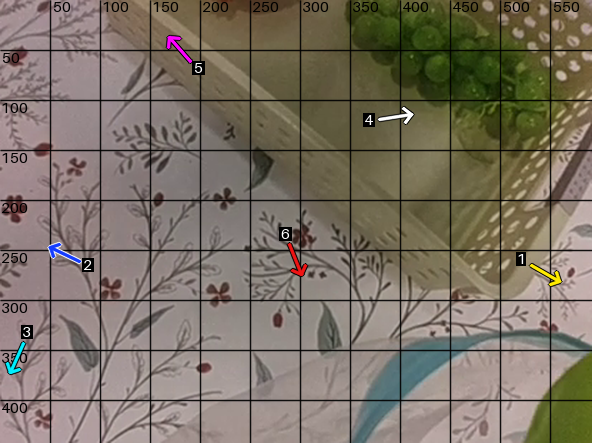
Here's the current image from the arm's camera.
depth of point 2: 10.2 in.
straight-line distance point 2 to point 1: 12.9 in.
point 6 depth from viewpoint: 10.9 in.
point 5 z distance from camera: 8.8 in.
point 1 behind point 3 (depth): 2.4 in.
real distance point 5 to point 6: 5.8 in.
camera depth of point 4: 12.0 in.
